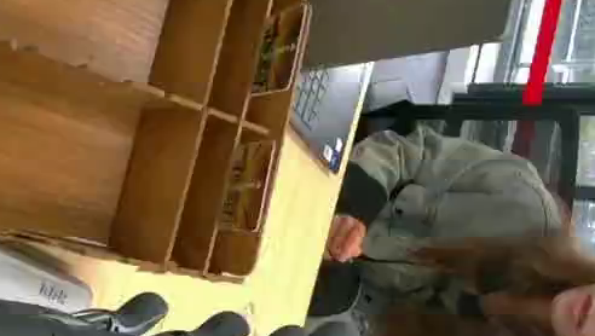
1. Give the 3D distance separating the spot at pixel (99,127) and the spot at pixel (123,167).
About 3.1 centimetres
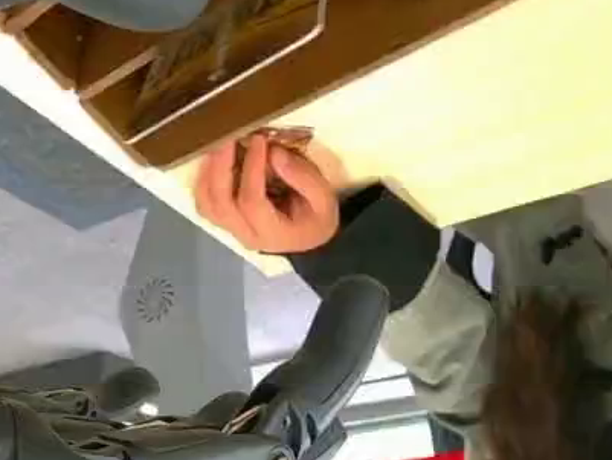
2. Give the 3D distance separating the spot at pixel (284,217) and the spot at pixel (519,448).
About 37.2 centimetres
